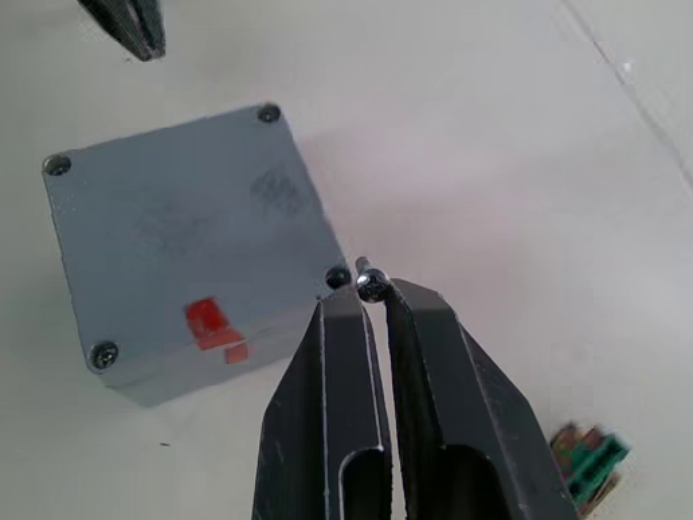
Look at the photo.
Quick one: depth of the spot at column 108, row 169? 0.161 m
Quick one: depth of the small screw at column 372, row 278? 0.101 m
Quick one: depth of the spot at column 266, row 499? 0.058 m
Quick one: depth of the spot at column 67, row 270? 0.147 m
Quick one: depth of the spot at column 586, row 368? 0.201 m
Quick one: depth of the spot at column 177, row 457? 0.177 m
